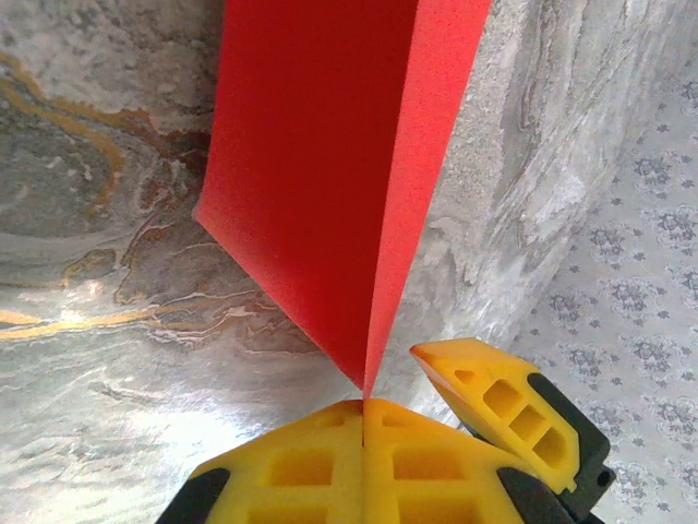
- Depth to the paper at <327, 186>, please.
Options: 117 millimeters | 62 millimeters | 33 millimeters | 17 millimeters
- 62 millimeters
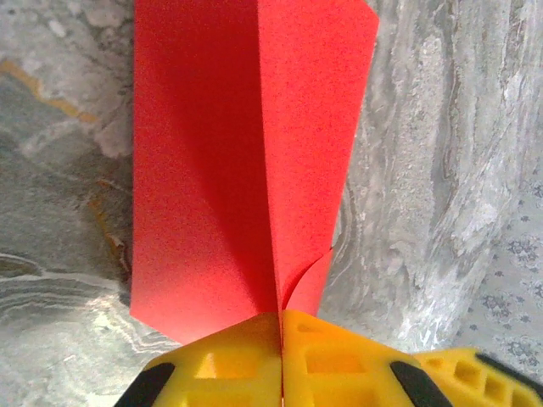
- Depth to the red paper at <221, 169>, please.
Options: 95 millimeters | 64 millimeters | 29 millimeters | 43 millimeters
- 95 millimeters
